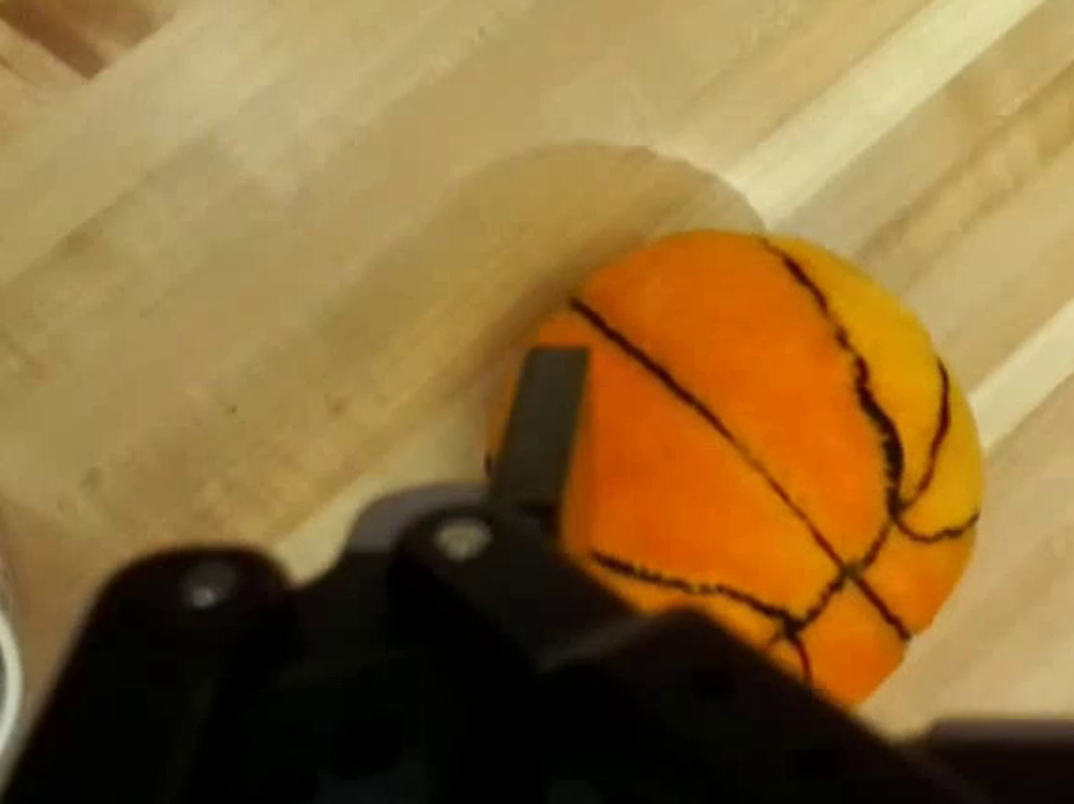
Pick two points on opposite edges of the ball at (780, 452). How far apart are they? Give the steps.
Real size ≈ 13.0 cm
Opposite edges: (538, 331), (970, 547)
Apparent size = √((970 - 538)² + (547 - 331)²) = 483 px
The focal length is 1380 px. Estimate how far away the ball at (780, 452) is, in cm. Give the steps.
Distance = focal length × real size / apparent size = 1380 × 13.0 / 483 = 37.1 cm
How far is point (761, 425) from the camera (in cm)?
34.0
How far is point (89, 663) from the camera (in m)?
0.096
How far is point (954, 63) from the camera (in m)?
0.445
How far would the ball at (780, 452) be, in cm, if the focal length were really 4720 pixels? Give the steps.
Distance = focal length × real size / apparent size = 4720 × 13.0 / 483 = 127.0 cm
